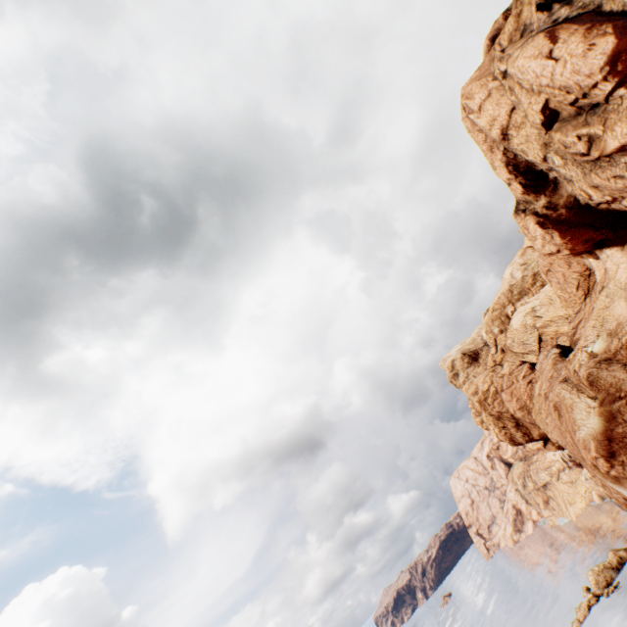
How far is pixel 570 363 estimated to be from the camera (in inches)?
709

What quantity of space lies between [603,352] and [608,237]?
5.78 m

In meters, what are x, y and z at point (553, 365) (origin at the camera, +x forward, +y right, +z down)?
(21.45, 16.39, 3.59)

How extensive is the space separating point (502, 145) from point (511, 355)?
166 feet

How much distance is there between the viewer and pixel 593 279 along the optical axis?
44.0 metres

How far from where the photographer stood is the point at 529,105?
11.5 meters

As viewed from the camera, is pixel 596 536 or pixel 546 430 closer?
pixel 546 430

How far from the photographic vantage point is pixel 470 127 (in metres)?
16.5

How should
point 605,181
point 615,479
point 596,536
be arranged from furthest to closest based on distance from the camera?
1. point 596,536
2. point 615,479
3. point 605,181

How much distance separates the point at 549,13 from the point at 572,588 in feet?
307

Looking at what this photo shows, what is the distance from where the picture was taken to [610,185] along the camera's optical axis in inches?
482

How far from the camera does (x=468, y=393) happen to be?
6438 centimetres

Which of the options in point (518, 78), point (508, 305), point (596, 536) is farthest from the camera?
point (596, 536)

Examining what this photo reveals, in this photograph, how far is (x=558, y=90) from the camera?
10.3 metres

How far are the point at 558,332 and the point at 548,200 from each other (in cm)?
4427

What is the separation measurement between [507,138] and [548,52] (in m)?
5.04

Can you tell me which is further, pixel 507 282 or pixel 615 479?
pixel 507 282

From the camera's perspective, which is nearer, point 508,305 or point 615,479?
point 615,479

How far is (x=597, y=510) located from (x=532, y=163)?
10123 cm

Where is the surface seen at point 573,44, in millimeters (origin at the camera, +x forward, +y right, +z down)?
(9453, 7843, -8109)

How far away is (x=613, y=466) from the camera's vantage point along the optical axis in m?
17.2

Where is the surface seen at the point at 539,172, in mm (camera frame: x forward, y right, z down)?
(15555, 11204, -6975)

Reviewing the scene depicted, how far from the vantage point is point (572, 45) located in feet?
31.1
